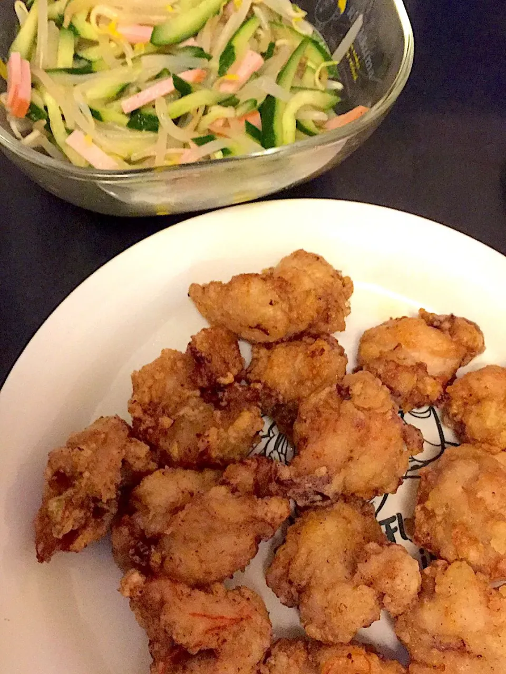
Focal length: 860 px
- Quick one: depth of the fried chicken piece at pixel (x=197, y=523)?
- 33.0 cm.
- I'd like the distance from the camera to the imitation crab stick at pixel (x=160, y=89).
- 37.0 cm.
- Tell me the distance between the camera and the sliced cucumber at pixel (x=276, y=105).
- 37.0 cm.
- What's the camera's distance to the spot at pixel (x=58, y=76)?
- 36.6 cm.
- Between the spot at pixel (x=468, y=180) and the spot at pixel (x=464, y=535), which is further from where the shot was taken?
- The spot at pixel (x=468, y=180).
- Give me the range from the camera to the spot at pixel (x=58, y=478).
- 32.8 cm.
